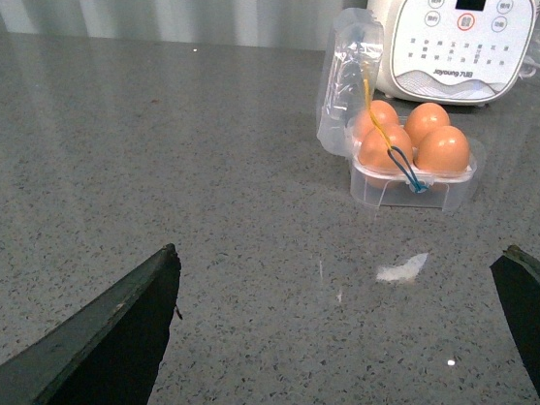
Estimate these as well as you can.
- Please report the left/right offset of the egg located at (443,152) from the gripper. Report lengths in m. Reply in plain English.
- The TCP must translate sideways to align with the egg located at (443,152), by 0.101 meters to the right.
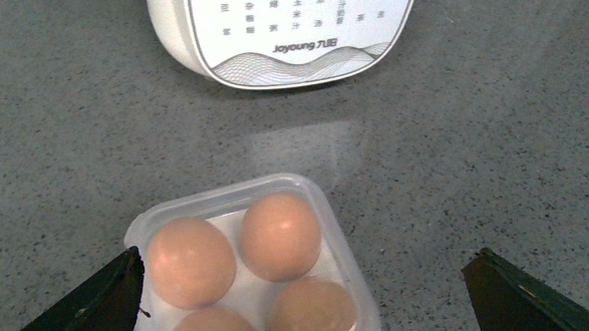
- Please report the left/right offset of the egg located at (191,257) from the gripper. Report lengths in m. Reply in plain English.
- The TCP must translate sideways to align with the egg located at (191,257), by 0.042 meters to the left.
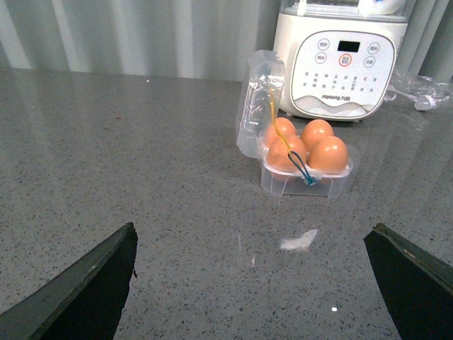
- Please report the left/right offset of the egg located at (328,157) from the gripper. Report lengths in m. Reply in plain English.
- The TCP must translate sideways to align with the egg located at (328,157), by 0.100 meters to the right.
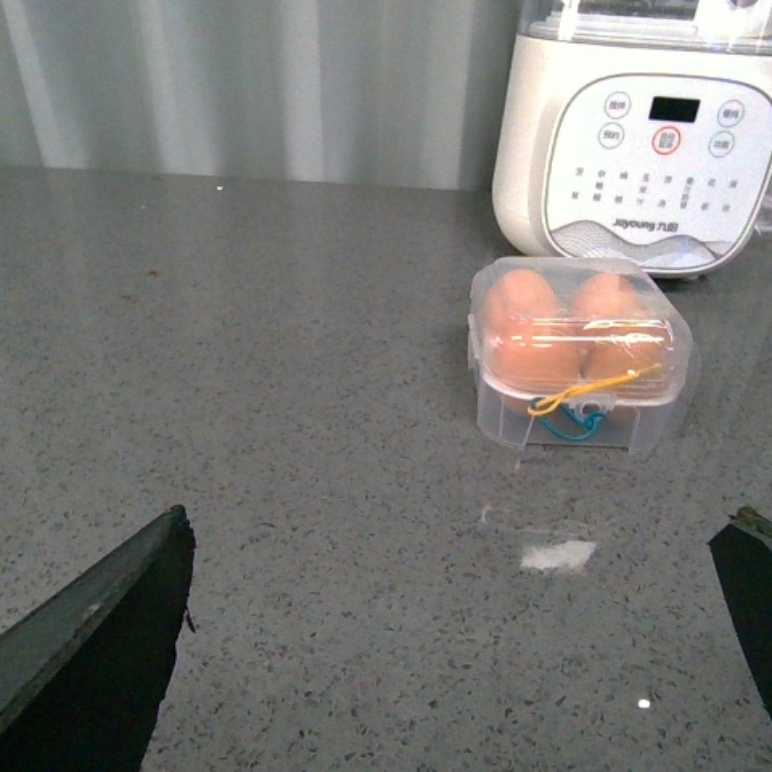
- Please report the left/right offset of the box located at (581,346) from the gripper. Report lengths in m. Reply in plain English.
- The TCP must translate sideways to align with the box located at (581,346), by 0.077 meters to the right.
